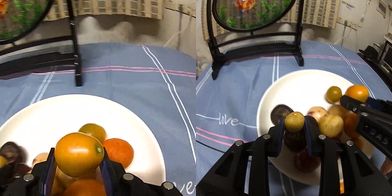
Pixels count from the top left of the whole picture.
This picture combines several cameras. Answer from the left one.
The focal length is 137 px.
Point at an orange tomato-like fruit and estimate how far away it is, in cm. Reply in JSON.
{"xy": [78, 157], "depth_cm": 9.1}
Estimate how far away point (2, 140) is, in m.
0.202
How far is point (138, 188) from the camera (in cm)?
6.4
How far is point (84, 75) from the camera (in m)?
0.336
